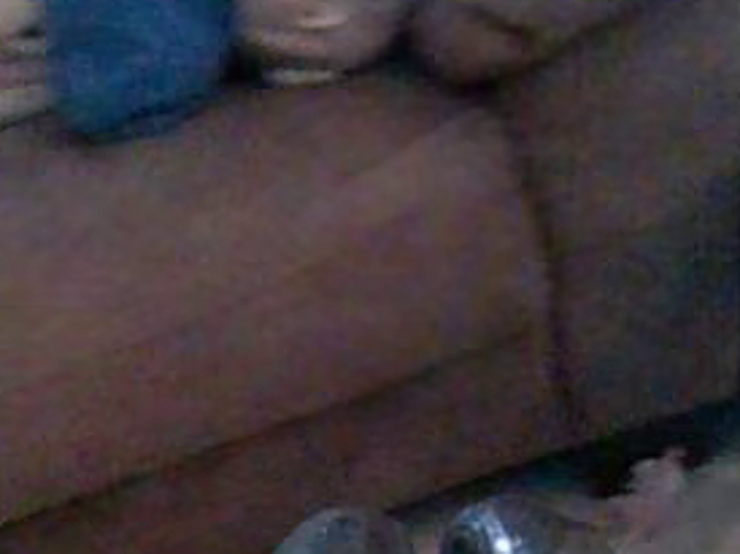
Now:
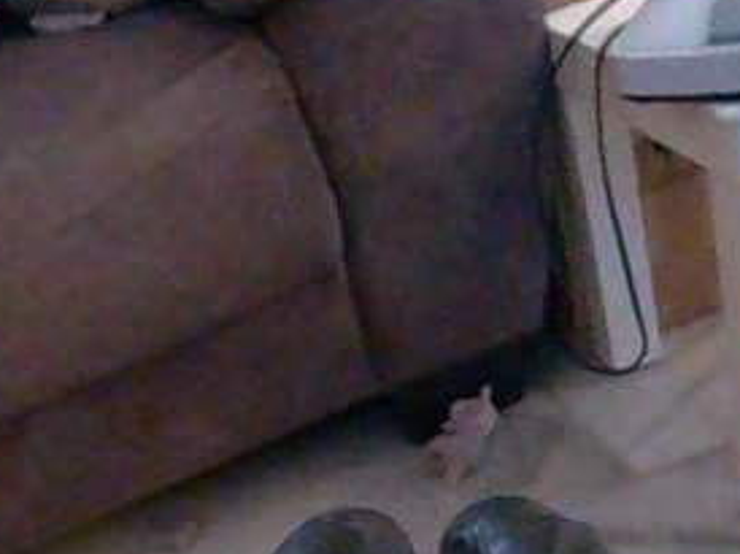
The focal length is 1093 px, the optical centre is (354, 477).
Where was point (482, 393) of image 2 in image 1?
[665, 455]
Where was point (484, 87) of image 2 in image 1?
[704, 161]
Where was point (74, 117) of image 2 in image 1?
[304, 174]
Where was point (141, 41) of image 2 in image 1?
[373, 103]
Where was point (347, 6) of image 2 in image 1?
[575, 79]
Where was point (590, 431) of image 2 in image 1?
out of view
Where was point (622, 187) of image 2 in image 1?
out of view
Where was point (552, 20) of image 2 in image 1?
out of view
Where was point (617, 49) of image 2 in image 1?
out of view
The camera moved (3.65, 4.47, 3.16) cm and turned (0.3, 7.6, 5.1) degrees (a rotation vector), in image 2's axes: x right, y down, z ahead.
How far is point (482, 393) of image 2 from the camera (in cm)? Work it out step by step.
In image 1: (665, 455)
Lens distortion: small
Without the rotation = (665, 455) rotated by (-0.3, -7.6, -5.1) degrees = (510, 441)
Shift in y = 441 − 393 = 48 px
Pixels from centre = 441 − 477 = -36 px
Depth = (focal length × move down − pixels from centre × move ahead) ÷ shift = (1093 × 4.47 − (-36) × 3.16) ÷ 48 = (4885.71 − (-113.76)) ÷ 48 = 4999.47 ÷ 48 = 104.2 cm
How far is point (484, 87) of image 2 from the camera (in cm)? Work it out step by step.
In image 1: (704, 161)
Lens distortion: small
Without the rotation = (704, 161) rotated by (-0.3, -7.6, -5.1) degrees = (522, 154)
Shift in y = 154 − 87 = 67 px
Pixels from centre = 154 − 477 = -323 px
Depth = (focal length × move down − pixels from centre × move ahead) ÷ shift = (1093 × 4.47 − (-323) × 3.16) ÷ 67 = (4885.71 − (-1020.68)) ÷ 67 = 5906.39 ÷ 67 = 88.2 cm
